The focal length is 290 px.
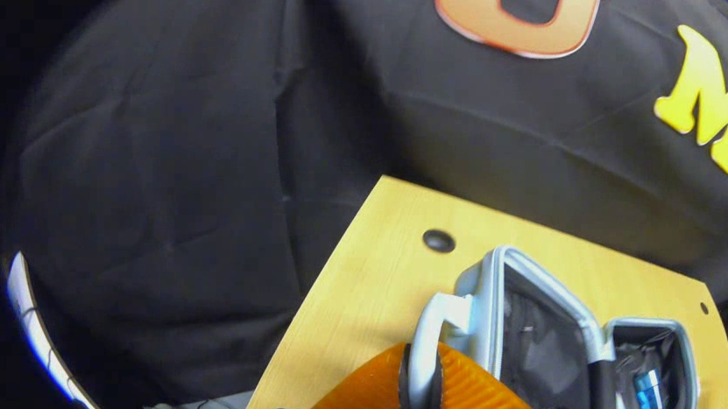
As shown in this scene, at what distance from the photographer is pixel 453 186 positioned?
52.3 cm

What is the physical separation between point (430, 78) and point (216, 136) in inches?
15.33

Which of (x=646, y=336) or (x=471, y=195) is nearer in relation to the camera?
(x=646, y=336)

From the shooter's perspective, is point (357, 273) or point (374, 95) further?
point (374, 95)

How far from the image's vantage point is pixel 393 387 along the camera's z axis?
0.085 meters

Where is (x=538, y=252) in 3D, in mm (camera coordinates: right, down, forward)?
(301, 93, 412)

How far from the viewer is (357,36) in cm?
40.7

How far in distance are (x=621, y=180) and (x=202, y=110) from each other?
0.793m

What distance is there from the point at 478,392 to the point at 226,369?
2.862 feet

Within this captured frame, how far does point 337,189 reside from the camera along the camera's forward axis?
2.037ft

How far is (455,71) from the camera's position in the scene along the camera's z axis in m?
0.398

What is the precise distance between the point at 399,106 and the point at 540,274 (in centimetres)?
38.7

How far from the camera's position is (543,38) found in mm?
309

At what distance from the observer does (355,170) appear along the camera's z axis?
1.922 feet

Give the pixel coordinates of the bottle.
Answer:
[646, 393]

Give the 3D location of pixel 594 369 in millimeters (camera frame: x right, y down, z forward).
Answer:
(227, 193, 164)

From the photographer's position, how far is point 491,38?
344 millimetres
